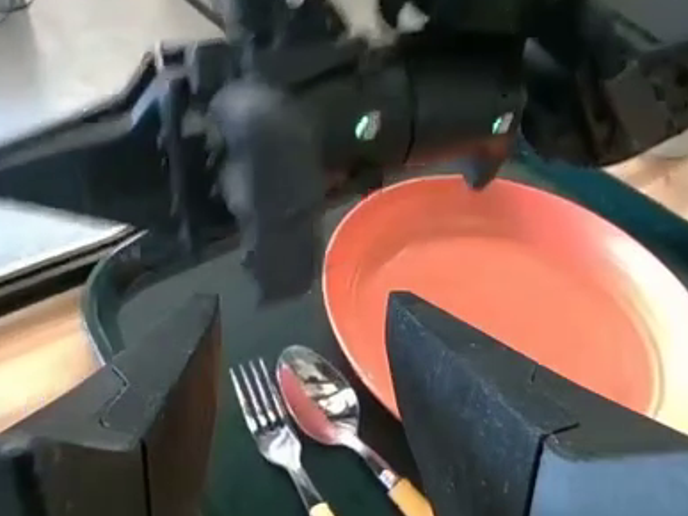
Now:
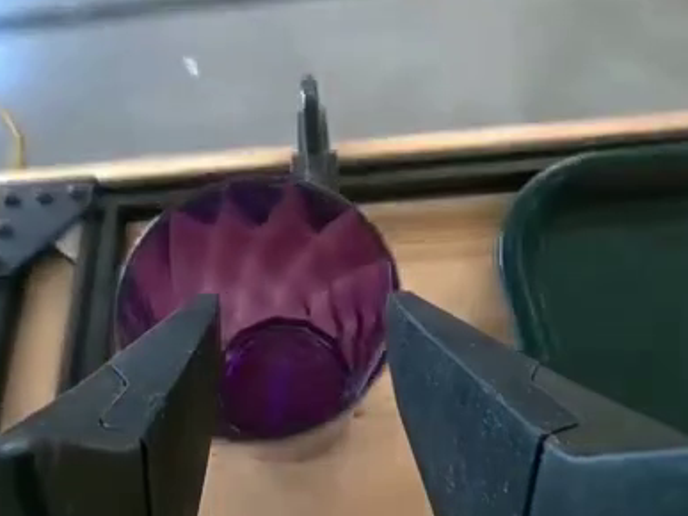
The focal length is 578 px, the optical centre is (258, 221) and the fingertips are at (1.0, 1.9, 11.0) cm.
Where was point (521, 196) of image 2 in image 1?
[90, 284]
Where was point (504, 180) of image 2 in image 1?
[75, 277]
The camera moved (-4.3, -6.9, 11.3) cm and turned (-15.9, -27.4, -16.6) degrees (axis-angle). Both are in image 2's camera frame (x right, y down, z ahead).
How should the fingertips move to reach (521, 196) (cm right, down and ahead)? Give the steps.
Match in image 1: (90, 284)
Lens distortion: small
Corrected for the turn = (90, 284) rotated by (15.9, 27.4, 16.6) degrees = (383, 112)
Shift in x = 383 - 521 = -138 px
Pixels from centre = 383 - 258 = 125 px
Depth = (focal length * move right - pixels from centre * move ahead) / shift = (578 * (-4.3) - 125 * 11.3) / (-138) = (-2485.4 - 1412.5) / (-138) = -3897.9 / (-138) = 28.2 cm
Right of the camera = (x - centre x) * depth / focal length = (521 - 258) * 28.2 / 578 = 12.8 cm
Down from the camera = (y - centre y) * depth / focal length = (196 - 221) * 28.2 / 578 = -1.2 cm
Offset = (right, down, depth) - fingertips = (12.8, -1.2, 28.2) - (1.0, 1.9, 11.0) = (11.8, -3.1, 17.2) cm
If I closed now, would that point be between the fingertips? no
